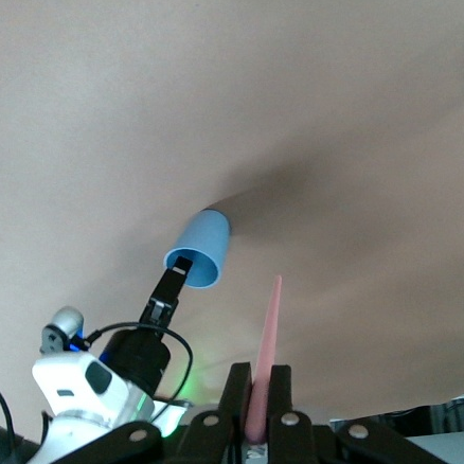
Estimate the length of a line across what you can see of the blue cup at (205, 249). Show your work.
Physical size ~ 7.0 cm
Opposite edges: (182, 233), (223, 262)
Apparent size = sqrt((223 - 182)**2 + (262 - 233)**2) = 50 px
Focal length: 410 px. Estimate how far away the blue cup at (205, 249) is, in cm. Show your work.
Distance = focal length * physical size / apparent size = 410 * 7.0 / 50 = 57.4 cm
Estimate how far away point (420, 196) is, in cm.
55.8
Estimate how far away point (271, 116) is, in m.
0.512
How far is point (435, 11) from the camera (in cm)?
41.5
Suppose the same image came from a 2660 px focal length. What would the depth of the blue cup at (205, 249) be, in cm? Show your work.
Distance = focal length * physical size / apparent size = 2660 * 7.0 / 50 = 372.4 cm
